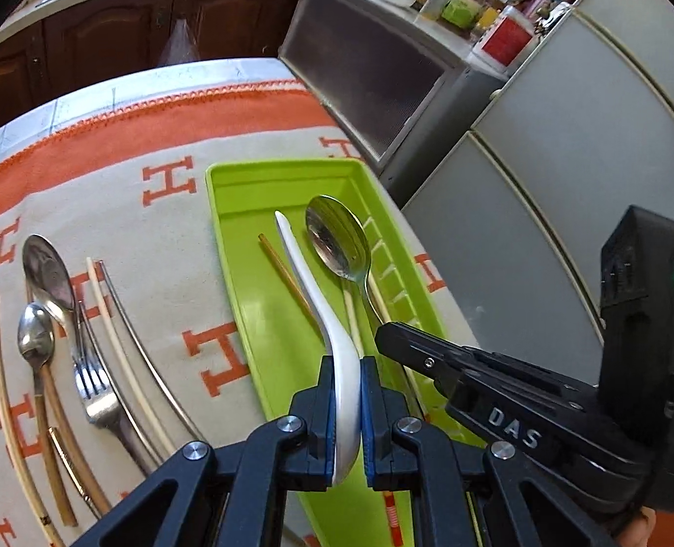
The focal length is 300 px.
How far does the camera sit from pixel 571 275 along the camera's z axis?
0.404 meters

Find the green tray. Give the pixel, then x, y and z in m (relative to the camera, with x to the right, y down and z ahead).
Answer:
[246,203], at (-0.066, -0.052, 0.210)

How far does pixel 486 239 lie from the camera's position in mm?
526

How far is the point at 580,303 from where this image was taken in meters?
0.398

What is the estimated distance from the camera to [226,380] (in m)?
0.164

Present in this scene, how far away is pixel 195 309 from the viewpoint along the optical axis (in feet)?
0.580

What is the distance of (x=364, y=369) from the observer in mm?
109

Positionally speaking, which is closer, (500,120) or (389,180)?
(500,120)

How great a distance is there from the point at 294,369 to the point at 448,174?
510mm

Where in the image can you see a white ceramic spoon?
(329,321)

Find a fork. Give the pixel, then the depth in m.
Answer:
[94,384], 0.130 m

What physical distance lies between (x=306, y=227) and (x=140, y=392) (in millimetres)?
166

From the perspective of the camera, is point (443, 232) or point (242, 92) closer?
point (242, 92)

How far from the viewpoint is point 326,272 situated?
218mm

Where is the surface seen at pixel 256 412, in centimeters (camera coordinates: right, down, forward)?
(-4.9, 8.2, 16.1)

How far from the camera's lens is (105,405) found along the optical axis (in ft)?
0.395

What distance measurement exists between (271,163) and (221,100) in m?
0.165

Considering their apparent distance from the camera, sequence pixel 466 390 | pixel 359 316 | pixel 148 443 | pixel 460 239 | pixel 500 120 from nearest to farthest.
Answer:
pixel 466 390 < pixel 148 443 < pixel 359 316 < pixel 500 120 < pixel 460 239

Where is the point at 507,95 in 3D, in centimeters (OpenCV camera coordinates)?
(28.3, -30.6, 38.6)

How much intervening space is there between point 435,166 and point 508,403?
65.5 centimetres
